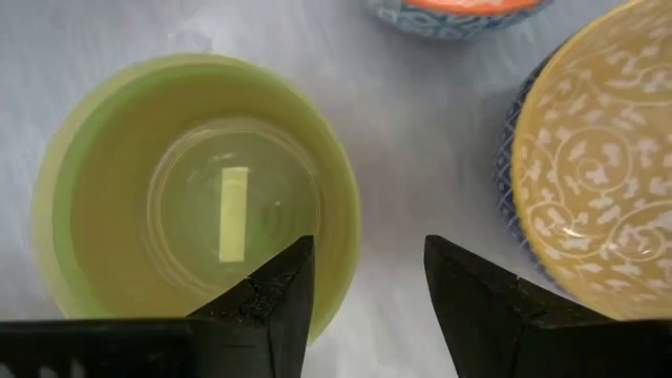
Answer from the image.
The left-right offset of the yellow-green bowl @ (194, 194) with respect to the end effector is 79 millimetres left.
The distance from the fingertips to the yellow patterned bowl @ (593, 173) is 127 millimetres.
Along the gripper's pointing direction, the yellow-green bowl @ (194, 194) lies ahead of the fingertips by 55 millimetres.
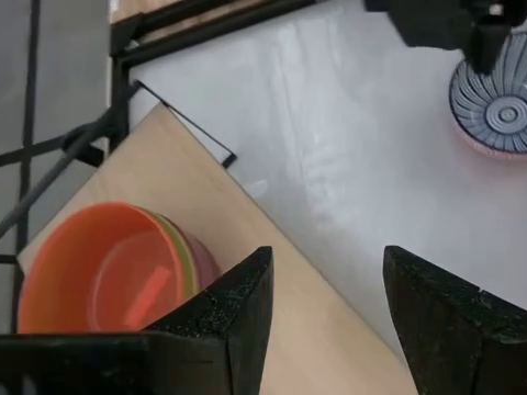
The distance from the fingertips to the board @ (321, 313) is 138 millimetres.
